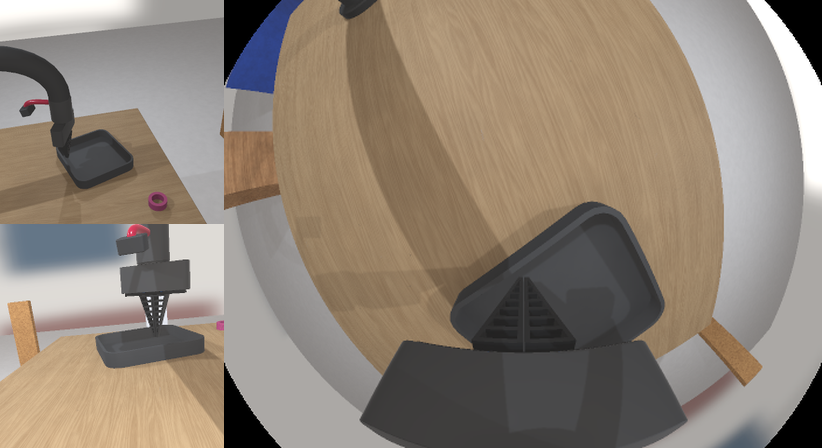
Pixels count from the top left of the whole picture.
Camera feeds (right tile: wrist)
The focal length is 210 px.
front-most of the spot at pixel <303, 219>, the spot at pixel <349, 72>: spot at pixel <349, 72>
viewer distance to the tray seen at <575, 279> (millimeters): 219
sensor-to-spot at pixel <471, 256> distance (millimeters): 213
